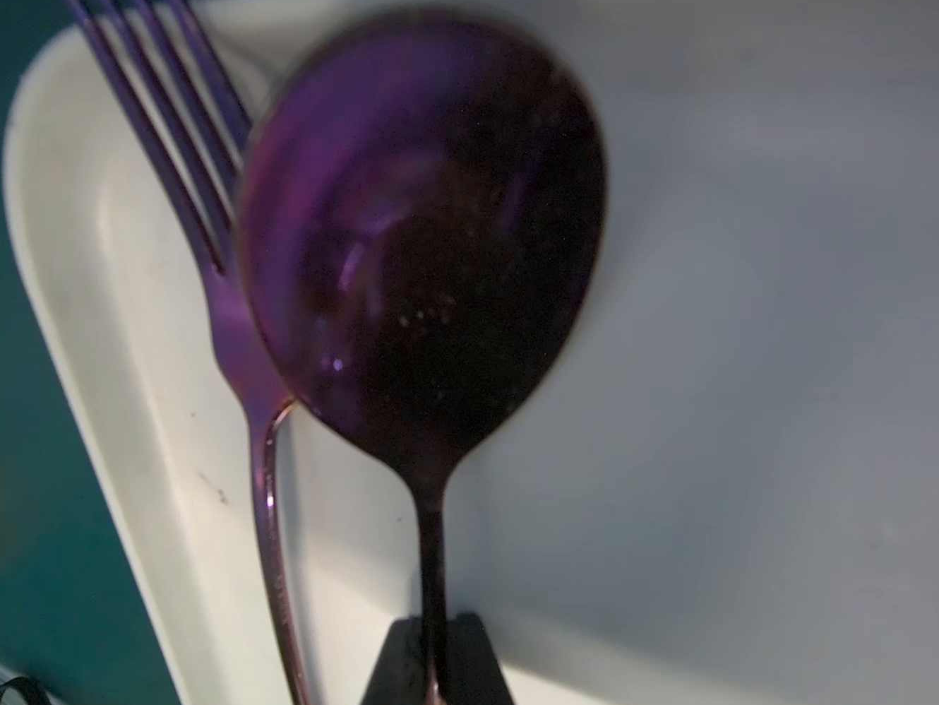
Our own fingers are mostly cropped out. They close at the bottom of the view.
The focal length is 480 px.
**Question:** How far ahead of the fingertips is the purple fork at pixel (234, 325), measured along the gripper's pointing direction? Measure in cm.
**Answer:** Approx. 1.5 centimeters

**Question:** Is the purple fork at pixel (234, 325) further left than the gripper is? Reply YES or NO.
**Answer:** YES

